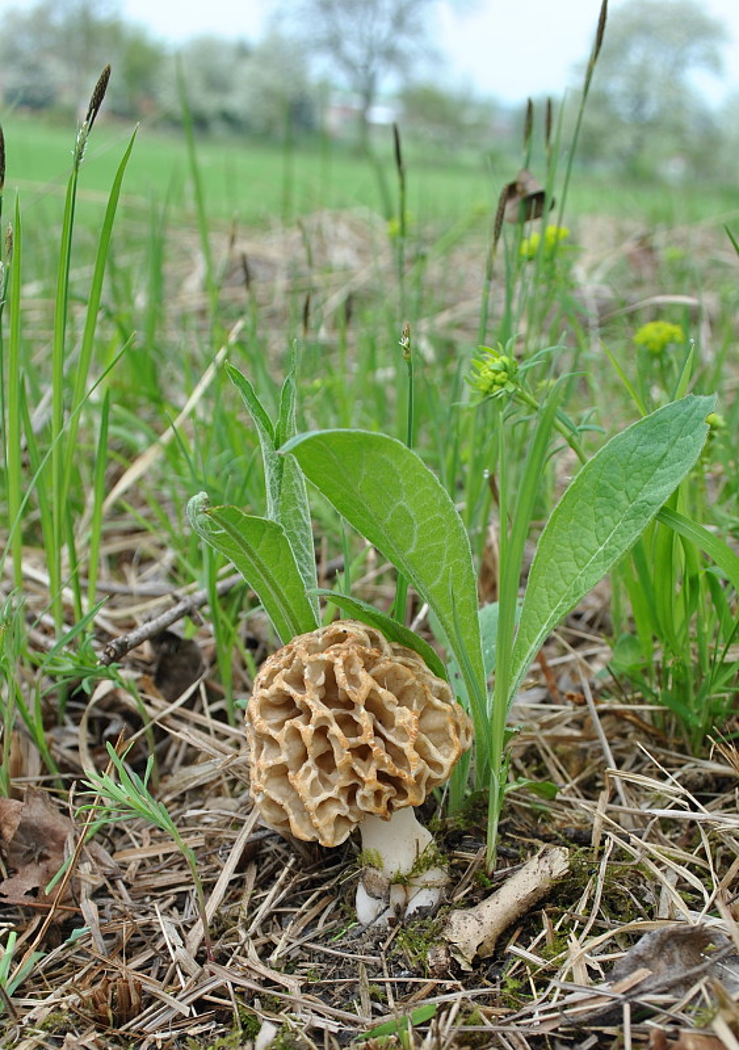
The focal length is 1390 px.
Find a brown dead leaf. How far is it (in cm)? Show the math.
Position in the image: (666, 957)
Endpoints: (611, 981), (713, 937)
Size in the image = √((713 - 611)² + (981 - 937)²) = 111 px
Physical size ≈ 3.1 cm
Depth = focal length × physical size / size in the image = 1390 × 3.1 / 111 = 38.8 cm
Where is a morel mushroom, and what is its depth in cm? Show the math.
Position in the image: (357, 756)
Endpoints: (318, 630), (407, 914)
Size in the image = √((407 - 318)² + (914 - 630)²) = 298 px
Physical size ≈ 8.9 cm
Depth = focal length × physical size / size in the image = 1390 × 8.9 / 298 = 41.5 cm
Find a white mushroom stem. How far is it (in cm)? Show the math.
Position in the image: (397, 869)
Endpoints: (386, 924), (399, 810)
Size in the image = √((399 - 386)² + (924 - 810)²) = 115 px
Physical size ≈ 3.5 cm
Depth = focal length × physical size / size in the image = 1390 × 3.5 / 115 = 42.3 cm
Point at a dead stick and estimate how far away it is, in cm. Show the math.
Position in the image: (164, 620)
Endpoints: (100, 659), (240, 574)
Size in the image = √((240 - 100)² + (659 - 574)²) = 164 px
Physical size ≈ 6.1 cm
Depth = focal length × physical size / size in the image = 1390 × 6.1 / 164 = 51.7 cm
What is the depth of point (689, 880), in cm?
41.9
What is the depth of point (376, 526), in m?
0.42
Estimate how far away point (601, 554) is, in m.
0.43
